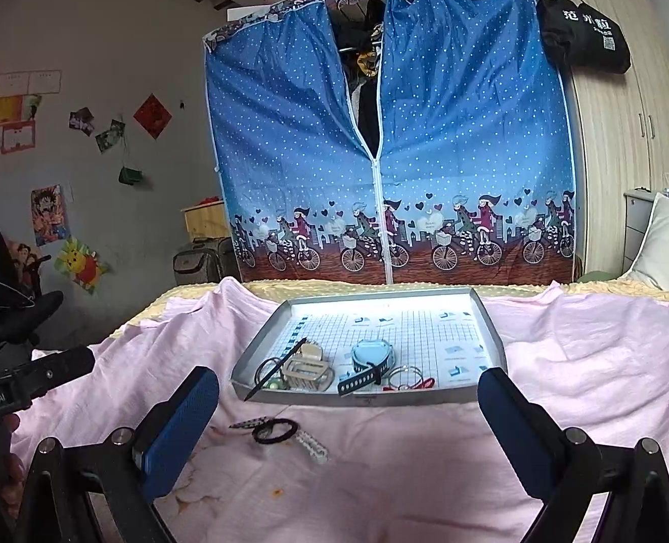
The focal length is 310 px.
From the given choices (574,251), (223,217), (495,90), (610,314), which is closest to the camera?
(610,314)

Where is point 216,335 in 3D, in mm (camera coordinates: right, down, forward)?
(-209, 112, 515)

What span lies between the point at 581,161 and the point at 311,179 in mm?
1079

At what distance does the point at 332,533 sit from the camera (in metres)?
0.167

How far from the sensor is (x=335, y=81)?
1.059 meters

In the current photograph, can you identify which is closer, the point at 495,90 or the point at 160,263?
the point at 495,90

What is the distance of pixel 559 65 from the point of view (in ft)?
2.394

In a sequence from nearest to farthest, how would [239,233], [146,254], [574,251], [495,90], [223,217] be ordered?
[495,90], [574,251], [239,233], [223,217], [146,254]

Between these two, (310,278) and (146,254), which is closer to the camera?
(310,278)

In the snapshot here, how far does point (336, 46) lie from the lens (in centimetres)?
100.6

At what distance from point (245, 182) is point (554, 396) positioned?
134.6cm

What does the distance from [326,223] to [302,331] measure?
763mm

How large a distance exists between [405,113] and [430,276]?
62.1cm

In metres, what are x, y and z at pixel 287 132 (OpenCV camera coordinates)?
(-0.194, -0.570, 1.179)

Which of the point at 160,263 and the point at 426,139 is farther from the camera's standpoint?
the point at 160,263

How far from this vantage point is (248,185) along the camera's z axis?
1313mm

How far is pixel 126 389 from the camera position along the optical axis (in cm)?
34.4

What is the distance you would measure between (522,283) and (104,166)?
2.630m

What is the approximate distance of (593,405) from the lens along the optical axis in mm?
220

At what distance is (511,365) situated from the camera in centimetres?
32.9

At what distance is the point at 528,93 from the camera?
79.7cm

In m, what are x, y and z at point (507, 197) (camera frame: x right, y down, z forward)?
(0.598, -0.264, 0.943)

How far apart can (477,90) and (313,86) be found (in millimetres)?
616
